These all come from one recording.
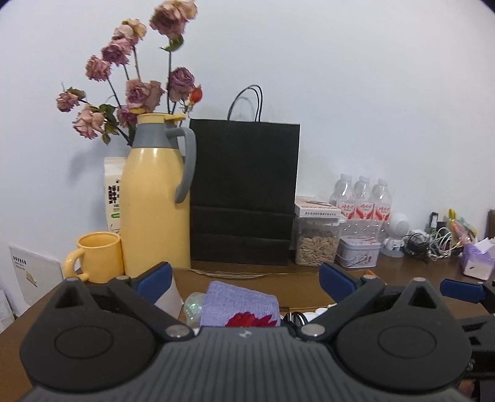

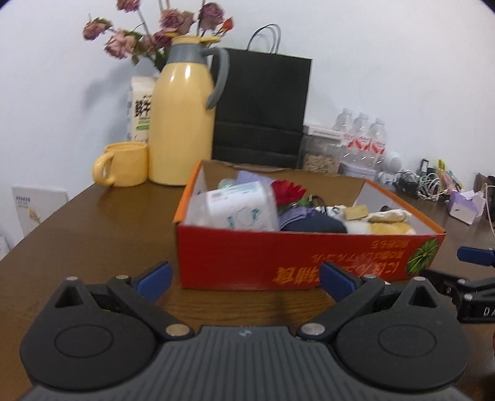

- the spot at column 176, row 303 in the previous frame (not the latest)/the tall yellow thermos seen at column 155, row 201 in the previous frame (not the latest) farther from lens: The tall yellow thermos seen at column 155, row 201 in the previous frame (not the latest)
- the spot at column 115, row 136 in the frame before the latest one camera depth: 58.8 cm
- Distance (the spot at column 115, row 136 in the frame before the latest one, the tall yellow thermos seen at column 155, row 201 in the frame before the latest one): 38.1 cm
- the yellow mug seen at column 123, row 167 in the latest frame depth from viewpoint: 40.0 cm
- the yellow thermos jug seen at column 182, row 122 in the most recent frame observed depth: 40.4 cm
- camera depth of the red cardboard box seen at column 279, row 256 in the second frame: 19.2 cm
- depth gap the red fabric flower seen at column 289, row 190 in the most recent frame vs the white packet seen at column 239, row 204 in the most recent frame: 4.1 cm
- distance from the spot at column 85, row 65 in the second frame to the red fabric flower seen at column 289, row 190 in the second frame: 80.0 cm
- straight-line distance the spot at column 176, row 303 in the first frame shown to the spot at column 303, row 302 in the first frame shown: 20.1 cm
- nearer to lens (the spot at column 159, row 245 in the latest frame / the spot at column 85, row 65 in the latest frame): The spot at column 159, row 245 in the latest frame
